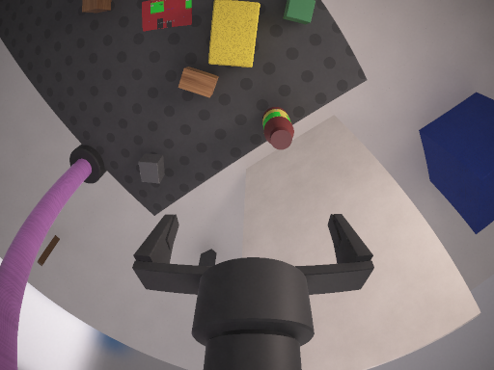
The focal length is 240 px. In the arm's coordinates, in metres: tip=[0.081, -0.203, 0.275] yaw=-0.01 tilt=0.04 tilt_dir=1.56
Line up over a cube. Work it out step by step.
Cube: pixel (299, 11)
Where the gripper would land: (252, 109)
Gap right in the image ≈ 0.067 m
Gap up in the image ≈ 0.165 m
Image right, in the arm's axes = (cos(yaw), sin(yaw)) = (cos(-0.01), sin(-0.01)) = (1.000, -0.010)
Image up, in the arm's axes = (-sin(yaw), cos(yaw)) = (0.010, 1.000)
Move = gap right * image right + gap up * image up = 0.067 * (1.000, -0.010) + 0.165 * (0.010, 1.000) = (0.069, 0.164) m
Target = tip + move = (0.081, -0.203) + (0.069, 0.164) = (0.150, -0.039) m
Distance to move = sqrt(0.069^2 + 0.164^2) = 0.178 m
Lined up before moving (within 0.02 m)? 0.178 >= 0.02, so no
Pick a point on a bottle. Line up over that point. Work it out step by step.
Bottle: pixel (278, 128)
Where the gripper would land: (252, 109)
Gap right in the image ≈ 0.035 m
Gap up in the image ≈ -0.003 m
Image right, in the arm's axes = (cos(yaw), sin(yaw)) = (cos(-0.01), sin(-0.01)) = (1.000, -0.010)
Image up, in the arm's axes = (-sin(yaw), cos(yaw)) = (0.010, 1.000)
Move = gap right * image right + gap up * image up = 0.035 * (1.000, -0.010) + (-0.003) * (0.010, 1.000) = (0.035, -0.003) m
Target = tip + move = (0.081, -0.203) + (0.035, -0.003) = (0.116, -0.206) m
Distance to move = sqrt(0.035^2 + (-0.003)^2) = 0.035 m
Lined up before moving (within 0.02 m)? 0.035 >= 0.02, so no
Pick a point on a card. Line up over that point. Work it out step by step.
Card: pixel (166, 13)
Where the gripper would land: (252, 109)
Gap right in the image ≈ -0.136 m
Gap up in the image ≈ 0.175 m
Image right, in the arm's axes = (cos(yaw), sin(yaw)) = (cos(-0.01), sin(-0.01)) = (1.000, -0.010)
Image up, in the arm's axes = (-sin(yaw), cos(yaw)) = (0.010, 1.000)
Move = gap right * image right + gap up * image up = -0.136 * (1.000, -0.010) + 0.175 * (0.010, 1.000) = (-0.134, 0.176) m
Target = tip + move = (0.081, -0.203) + (-0.134, 0.176) = (-0.053, -0.027) m
Distance to move = sqrt((-0.134)^2 + 0.176^2) = 0.221 m
Lined up before moving (within 0.02 m)? 0.221 >= 0.02, so no
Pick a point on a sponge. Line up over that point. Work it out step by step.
Sponge: pixel (233, 33)
Where the gripper would land: (252, 109)
Gap right in the image ≈ -0.025 m
Gap up in the image ≈ 0.129 m
Image right, in the arm's axes = (cos(yaw), sin(yaw)) = (cos(-0.01), sin(-0.01)) = (1.000, -0.010)
Image up, in the arm's axes = (-sin(yaw), cos(yaw)) = (0.010, 1.000)
Move = gap right * image right + gap up * image up = -0.025 * (1.000, -0.010) + 0.129 * (0.010, 1.000) = (-0.024, 0.129) m
Target = tip + move = (0.081, -0.203) + (-0.024, 0.129) = (0.057, -0.074) m
Distance to move = sqrt((-0.024)^2 + 0.129^2) = 0.131 m
Lined up before moving (within 0.02 m)? 0.131 >= 0.02, so no
